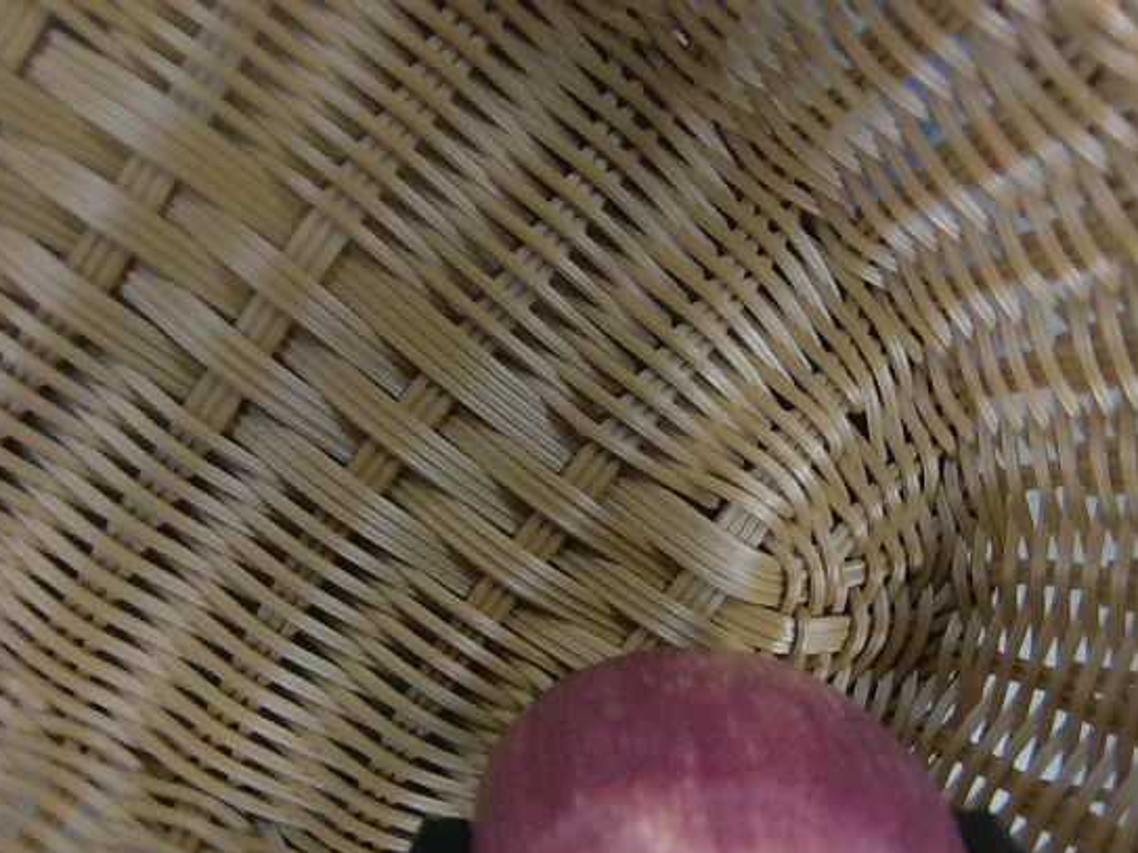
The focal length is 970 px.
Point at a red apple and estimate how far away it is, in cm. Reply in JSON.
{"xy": [703, 833], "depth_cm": 12.1}
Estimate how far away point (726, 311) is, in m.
0.195
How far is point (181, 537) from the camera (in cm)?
19.0
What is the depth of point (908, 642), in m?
0.216
